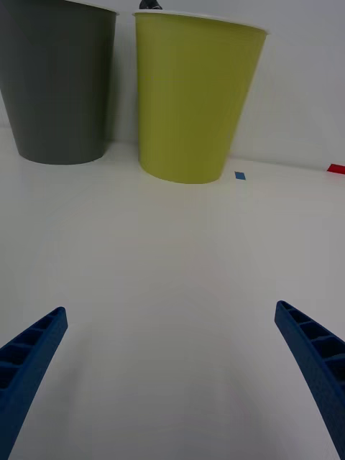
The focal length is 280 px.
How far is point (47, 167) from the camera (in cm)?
47.0
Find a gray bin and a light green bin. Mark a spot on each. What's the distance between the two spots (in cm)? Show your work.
Gray bin: at (61, 86), depth ≈ 41.2 cm
Light green bin: at (190, 100), depth ≈ 40.1 cm
Difference across the image ≈ 19.2 cm
Depth difference = 41.2 - 40.1 = 1.1 cm
Straight-line distance = √(difference across the image² + depth difference²) = √(19.2² + 1.1²) = 19.2 cm
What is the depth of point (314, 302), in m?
0.276
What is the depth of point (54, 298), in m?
0.242
